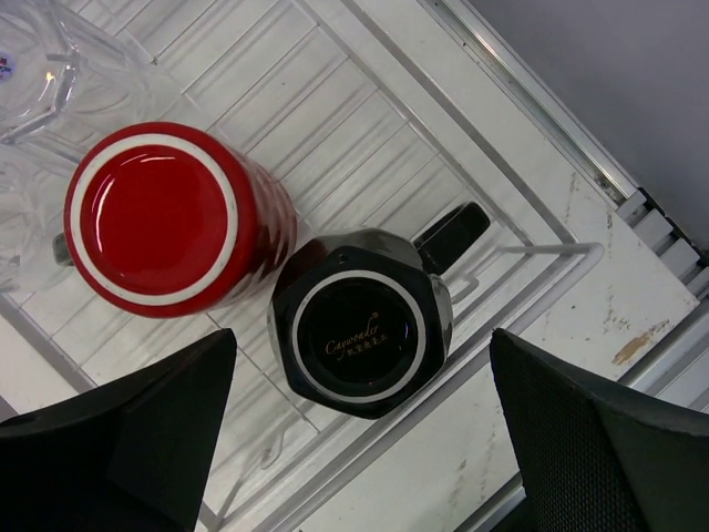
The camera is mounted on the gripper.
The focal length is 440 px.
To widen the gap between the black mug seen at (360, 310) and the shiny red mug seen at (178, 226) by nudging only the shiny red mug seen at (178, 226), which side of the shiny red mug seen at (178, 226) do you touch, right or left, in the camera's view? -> Right.
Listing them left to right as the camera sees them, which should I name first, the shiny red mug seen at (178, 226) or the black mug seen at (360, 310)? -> The shiny red mug.
